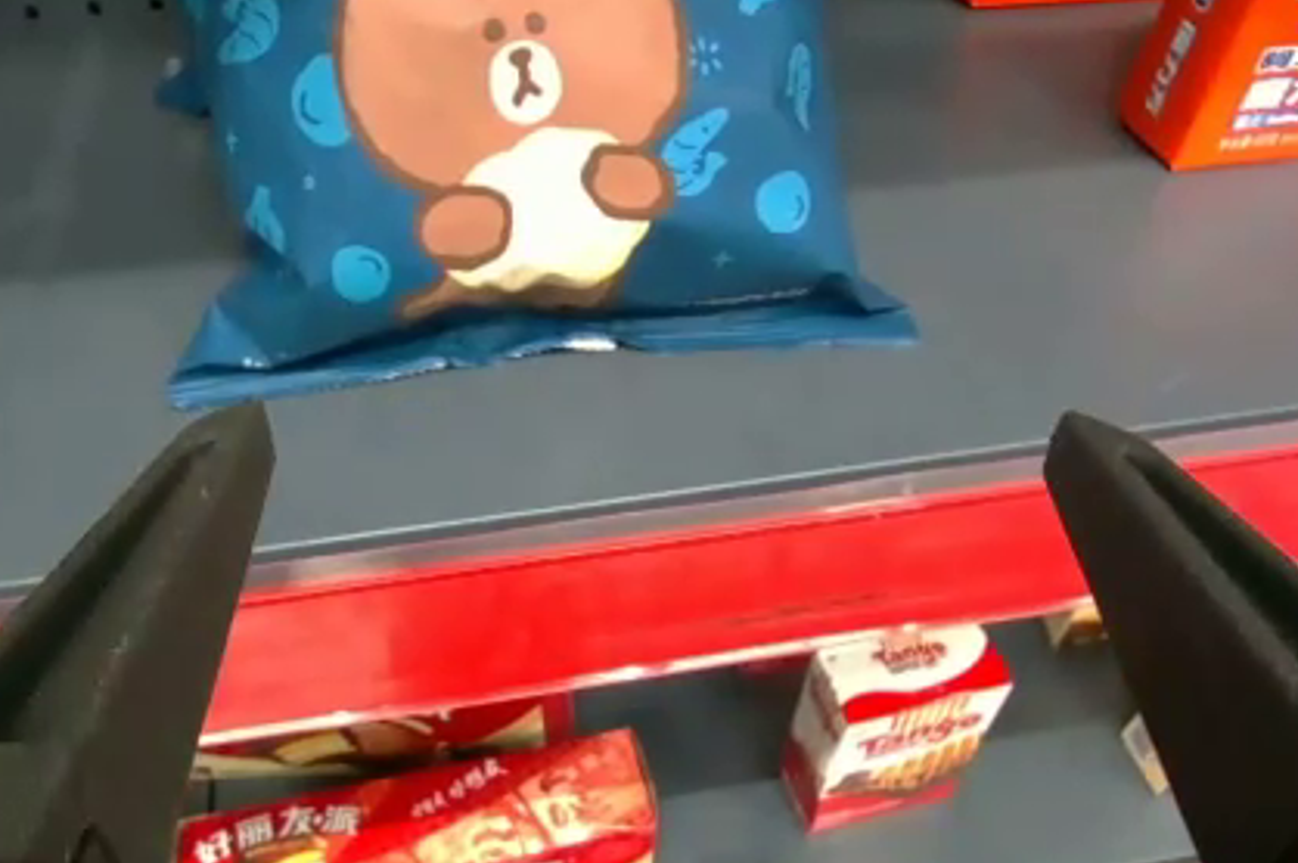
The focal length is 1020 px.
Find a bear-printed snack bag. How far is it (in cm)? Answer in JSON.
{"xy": [513, 85], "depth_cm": 24.4}
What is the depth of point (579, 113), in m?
0.25
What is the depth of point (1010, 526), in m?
0.28
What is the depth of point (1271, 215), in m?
0.35
